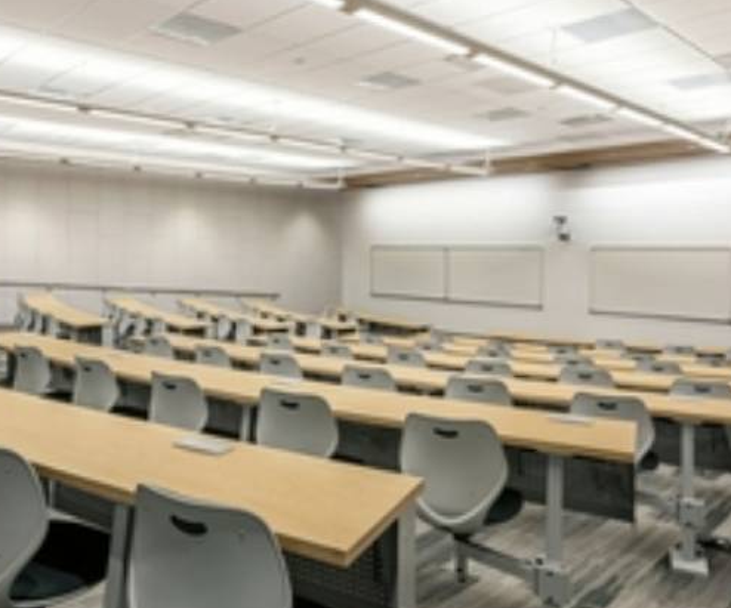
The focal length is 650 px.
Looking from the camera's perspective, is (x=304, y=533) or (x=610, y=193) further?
(x=610, y=193)

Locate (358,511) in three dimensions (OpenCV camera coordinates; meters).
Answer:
(-0.03, 0.54, 1.78)

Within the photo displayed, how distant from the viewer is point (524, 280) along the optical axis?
13134 millimetres

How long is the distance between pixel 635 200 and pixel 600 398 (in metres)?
8.80

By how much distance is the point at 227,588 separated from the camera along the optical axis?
151 cm

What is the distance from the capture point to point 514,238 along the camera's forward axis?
13281 mm

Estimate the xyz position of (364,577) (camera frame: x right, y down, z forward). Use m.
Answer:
(-0.01, 0.85, 2.14)

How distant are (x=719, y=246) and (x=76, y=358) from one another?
9.99 m

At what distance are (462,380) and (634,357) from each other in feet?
13.8

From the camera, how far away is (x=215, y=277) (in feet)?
51.0

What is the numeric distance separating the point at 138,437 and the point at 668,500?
314 cm

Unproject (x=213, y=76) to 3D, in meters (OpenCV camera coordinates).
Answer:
(-1.72, -2.58, 7.07)

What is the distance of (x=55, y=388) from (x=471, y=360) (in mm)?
3573

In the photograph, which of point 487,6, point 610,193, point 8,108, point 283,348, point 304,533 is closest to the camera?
point 304,533

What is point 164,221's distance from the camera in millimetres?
14601

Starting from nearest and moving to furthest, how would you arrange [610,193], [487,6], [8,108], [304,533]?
[304,533], [487,6], [8,108], [610,193]

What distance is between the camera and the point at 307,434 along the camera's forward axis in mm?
3393

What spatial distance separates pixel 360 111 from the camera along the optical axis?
8833 mm

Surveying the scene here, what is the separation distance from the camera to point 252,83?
24.2ft

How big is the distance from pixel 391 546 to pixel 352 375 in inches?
102

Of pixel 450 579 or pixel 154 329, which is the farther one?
pixel 154 329

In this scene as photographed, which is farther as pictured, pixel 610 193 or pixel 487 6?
pixel 610 193

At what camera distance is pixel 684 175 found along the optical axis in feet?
36.7
